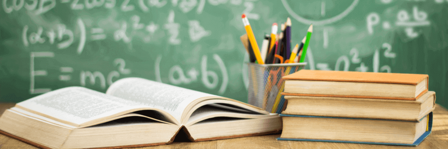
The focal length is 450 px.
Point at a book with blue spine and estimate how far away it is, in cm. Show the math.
Pixel: (356, 130)
Edge pixels: (283, 128), (430, 132)
Apparent size = √((430 − 283)² + (132 − 128)²) = 147 px
Real size ≈ 20.5 cm
Distance = focal length × real size / apparent size = 450 × 20.5 / 147 = 62.8 cm
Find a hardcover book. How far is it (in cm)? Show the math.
Pixel: (362, 107)
Edge pixels: (286, 106), (434, 107)
Apparent size = √((434 − 286)² + (107 − 106)²) = 148 px
Real size ≈ 20.4 cm
Distance = focal length × real size / apparent size = 450 × 20.4 / 148 = 62.0 cm
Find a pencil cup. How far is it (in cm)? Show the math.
Pixel: (268, 83)
Edge pixels: (251, 104), (285, 63)
Apparent size = √((285 − 251)² + (104 − 63)²) = 53 px
Real size ≈ 9.3 cm
Distance = focal length × real size / apparent size = 450 × 9.3 / 53 = 79.0 cm
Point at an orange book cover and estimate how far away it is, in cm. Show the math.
Pixel: (357, 79)
Edge pixels: (283, 79), (427, 82)
Apparent size = √((427 − 283)² + (82 − 79)²) = 144 px
Real size ≈ 20.5 cm
Distance = focal length × real size / apparent size = 450 × 20.5 / 144 = 64.1 cm
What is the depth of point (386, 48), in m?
1.044
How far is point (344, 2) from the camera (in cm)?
103.4
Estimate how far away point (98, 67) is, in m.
1.041
